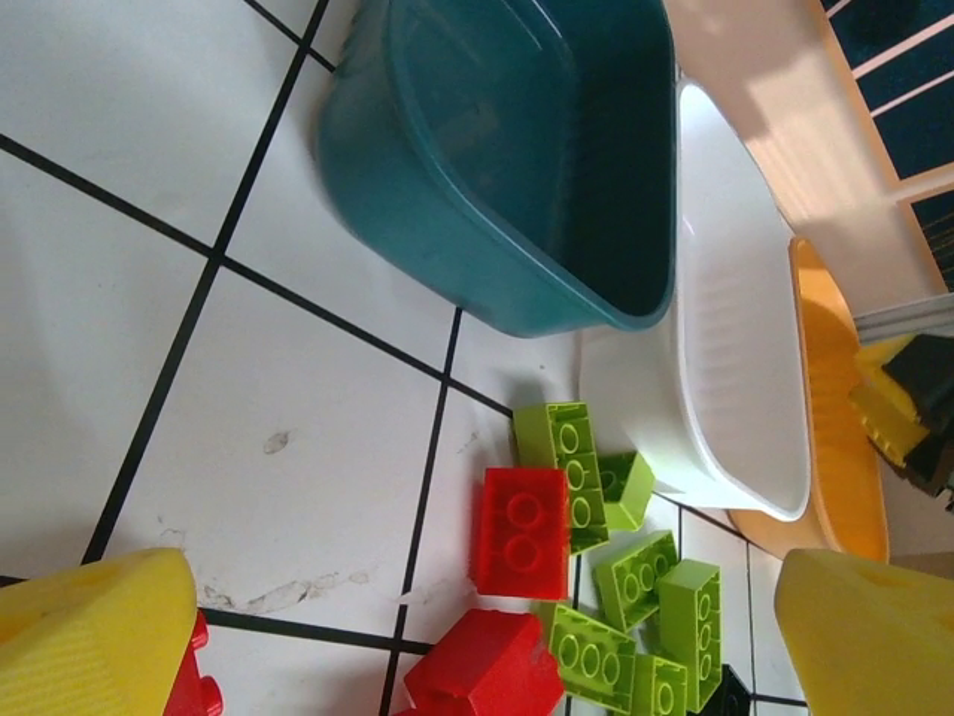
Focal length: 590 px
Operator: which way in the cam pic up or down so the jaws face the dark teal plastic tray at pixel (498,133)
Reply in plain English.
Robot: To be aimed dead at the dark teal plastic tray, I should move in my camera view up.
